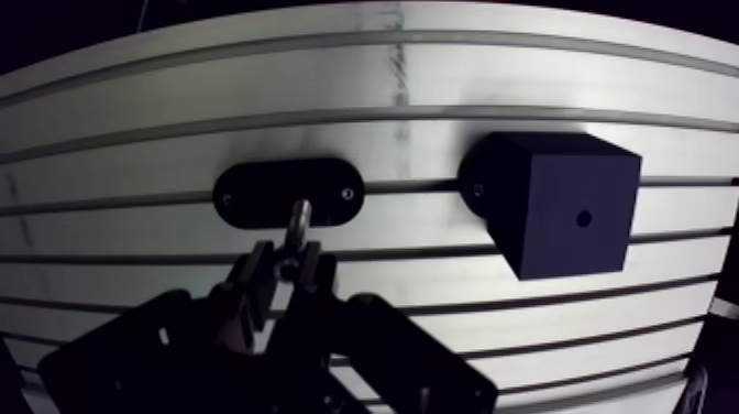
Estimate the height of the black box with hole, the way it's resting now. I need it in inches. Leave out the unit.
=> 2.8
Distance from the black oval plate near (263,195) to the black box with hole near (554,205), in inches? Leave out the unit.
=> 7.1
